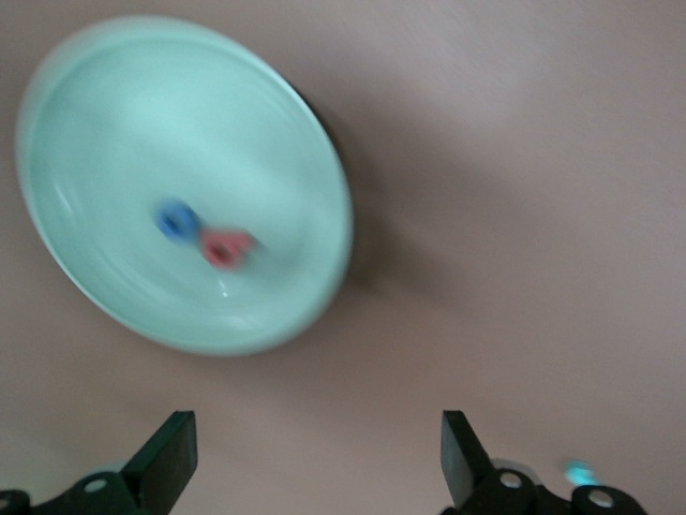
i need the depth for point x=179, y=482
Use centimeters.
around 13.5 centimeters
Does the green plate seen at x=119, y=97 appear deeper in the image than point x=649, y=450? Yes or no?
no
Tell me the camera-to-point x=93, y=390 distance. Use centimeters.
around 36.0 centimeters
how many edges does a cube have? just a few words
12 edges
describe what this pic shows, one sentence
A blurry wrist-camera view of a dish with a couple of small colored items in it on a plain surface, with two black gripper fingers at the bottom edge.
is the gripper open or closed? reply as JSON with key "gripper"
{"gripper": "open"}
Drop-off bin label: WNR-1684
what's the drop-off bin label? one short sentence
The drop-off bin label is WNR-1684.
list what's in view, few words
Mint plate, small blue ring-like item, small red item, black gripper fingers
